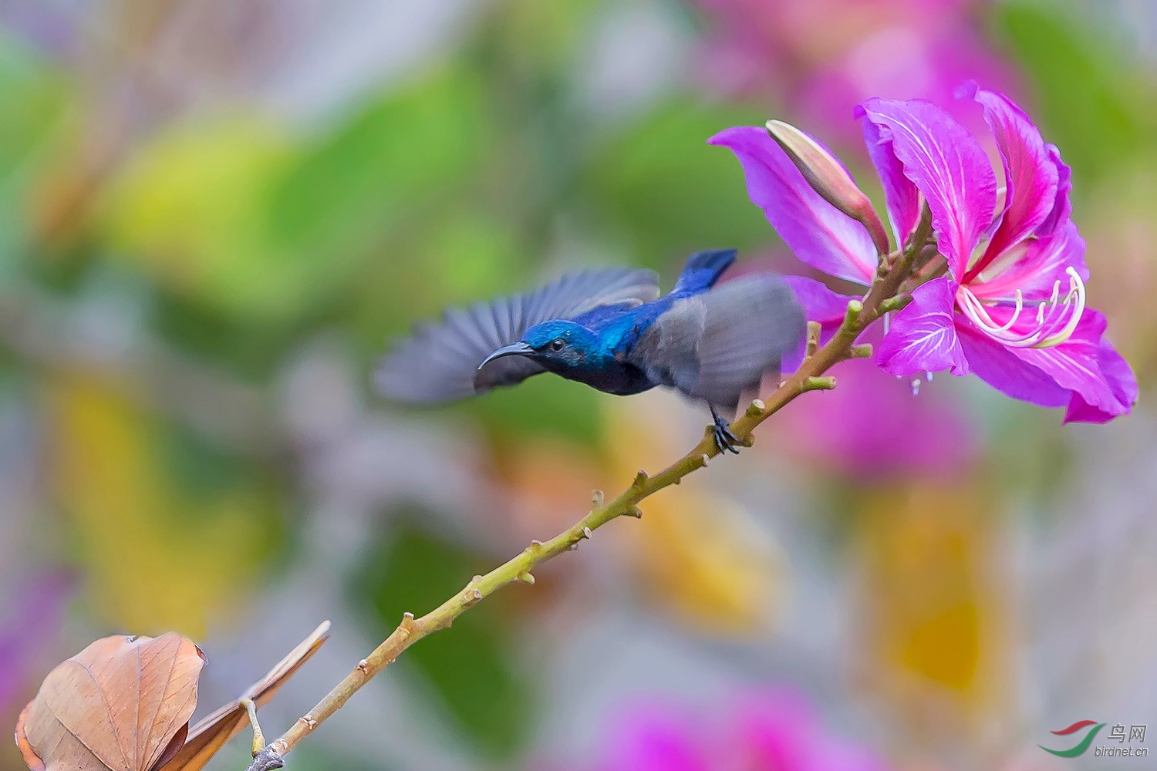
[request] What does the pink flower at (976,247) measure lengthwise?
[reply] around 11.9 cm
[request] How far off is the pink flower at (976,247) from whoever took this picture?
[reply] around 43.1 cm
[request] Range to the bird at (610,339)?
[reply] around 43.1 cm
